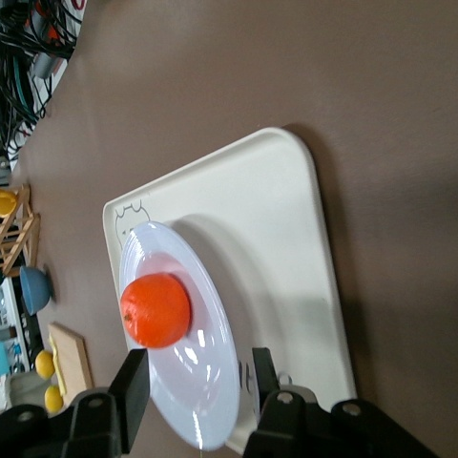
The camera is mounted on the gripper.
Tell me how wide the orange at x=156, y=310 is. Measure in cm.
7 centimetres

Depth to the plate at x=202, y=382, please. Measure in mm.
359 millimetres

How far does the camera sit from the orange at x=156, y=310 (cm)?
34 centimetres

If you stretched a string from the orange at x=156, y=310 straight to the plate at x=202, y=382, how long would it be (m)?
0.09 metres

